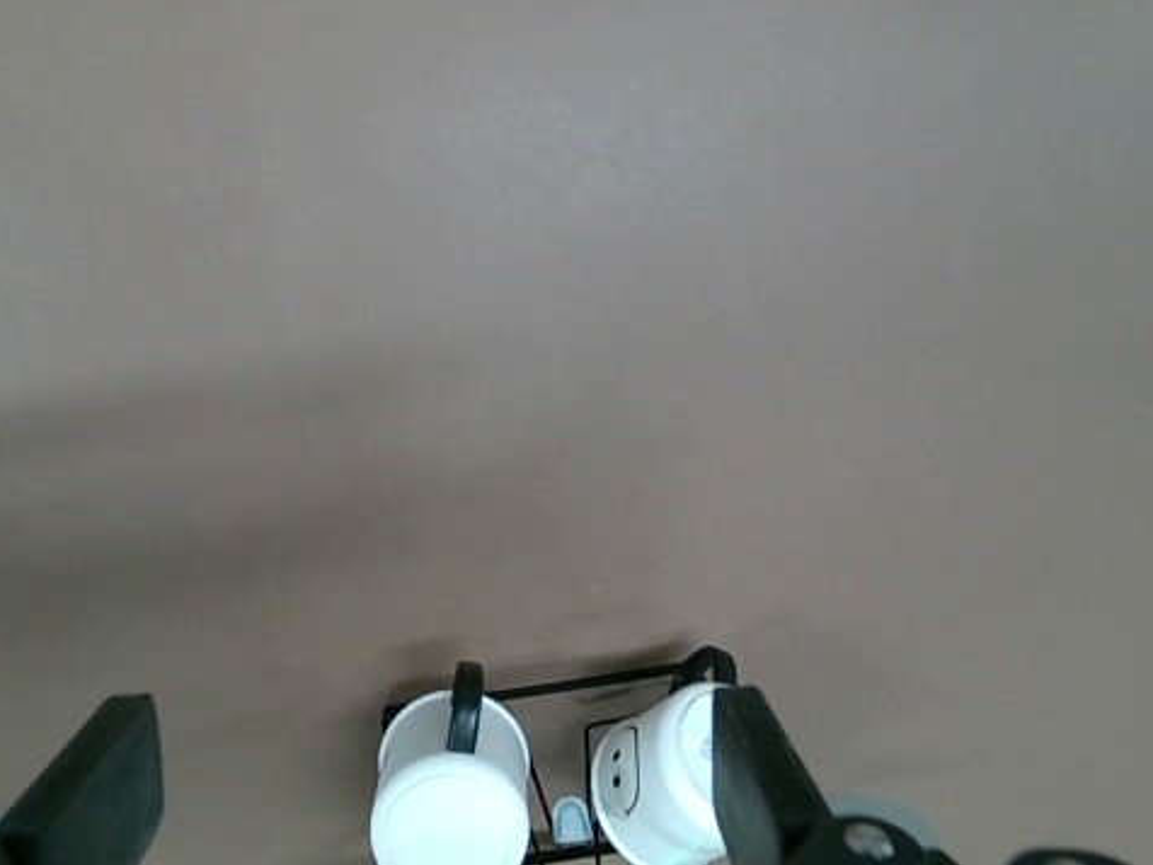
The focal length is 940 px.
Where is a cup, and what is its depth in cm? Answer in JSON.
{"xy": [449, 815], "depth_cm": 50.9}
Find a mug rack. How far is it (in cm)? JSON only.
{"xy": [706, 665], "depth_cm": 60.5}
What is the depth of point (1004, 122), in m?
0.607
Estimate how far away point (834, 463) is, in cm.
63.5
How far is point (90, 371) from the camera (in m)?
0.609
